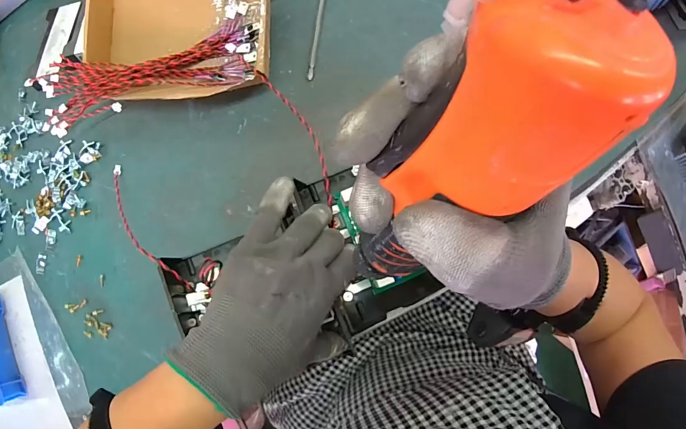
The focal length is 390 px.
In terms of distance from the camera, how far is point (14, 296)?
1.149 ft

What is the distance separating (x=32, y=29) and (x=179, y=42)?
0.326 metres

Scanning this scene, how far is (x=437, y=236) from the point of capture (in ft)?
0.371

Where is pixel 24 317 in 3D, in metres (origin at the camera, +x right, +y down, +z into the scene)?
(-0.380, 0.144, 0.346)

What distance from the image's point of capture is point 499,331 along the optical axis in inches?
9.69

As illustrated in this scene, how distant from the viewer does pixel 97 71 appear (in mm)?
345

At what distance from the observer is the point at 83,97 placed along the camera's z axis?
13.73 inches

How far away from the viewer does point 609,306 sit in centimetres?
23.1

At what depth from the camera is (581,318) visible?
8.86 inches

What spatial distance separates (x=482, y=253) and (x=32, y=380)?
504 mm

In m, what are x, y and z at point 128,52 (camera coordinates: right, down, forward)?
(-0.250, -0.188, 0.377)

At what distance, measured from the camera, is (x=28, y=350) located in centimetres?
33.6

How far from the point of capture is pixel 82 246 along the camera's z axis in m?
0.366

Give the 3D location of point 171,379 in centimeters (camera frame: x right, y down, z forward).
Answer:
(-9.5, 10.0, 19.7)
